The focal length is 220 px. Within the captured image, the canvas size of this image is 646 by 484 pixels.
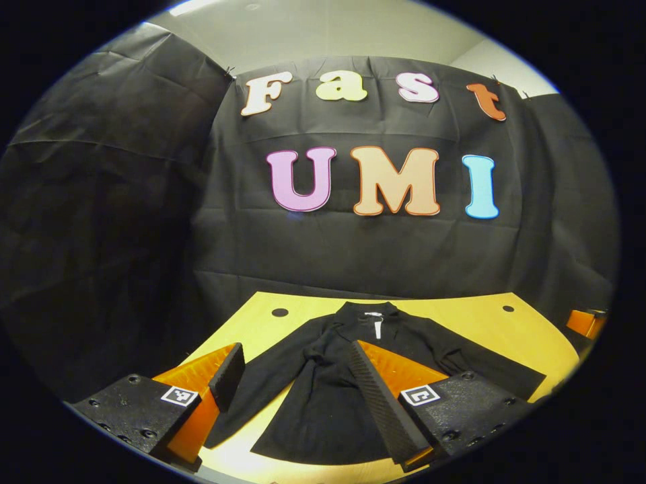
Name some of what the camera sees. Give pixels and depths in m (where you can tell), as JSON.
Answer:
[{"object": "pale wall", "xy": [327, 30]}, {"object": "yellow wooden table", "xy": [461, 316], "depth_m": 0.507}]

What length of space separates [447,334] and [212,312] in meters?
1.020

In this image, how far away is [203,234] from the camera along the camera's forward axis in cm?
88.1

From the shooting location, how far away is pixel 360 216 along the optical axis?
0.797m

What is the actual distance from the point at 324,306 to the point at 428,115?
0.927m

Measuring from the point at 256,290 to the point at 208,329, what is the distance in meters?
0.400

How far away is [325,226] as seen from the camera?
838 millimetres

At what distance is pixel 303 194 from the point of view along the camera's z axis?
85.0 cm

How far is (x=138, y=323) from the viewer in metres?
0.450

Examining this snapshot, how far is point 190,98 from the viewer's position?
58.8 cm

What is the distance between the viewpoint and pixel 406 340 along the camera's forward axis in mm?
453

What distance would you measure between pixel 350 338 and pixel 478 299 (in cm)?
49.9

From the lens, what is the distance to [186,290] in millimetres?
815

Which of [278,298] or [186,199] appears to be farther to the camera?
[186,199]

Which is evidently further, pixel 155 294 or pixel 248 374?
pixel 155 294

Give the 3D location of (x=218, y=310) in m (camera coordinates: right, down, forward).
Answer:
(-0.519, 0.397, 0.930)

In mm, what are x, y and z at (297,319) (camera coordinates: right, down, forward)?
(-69, 247, 558)
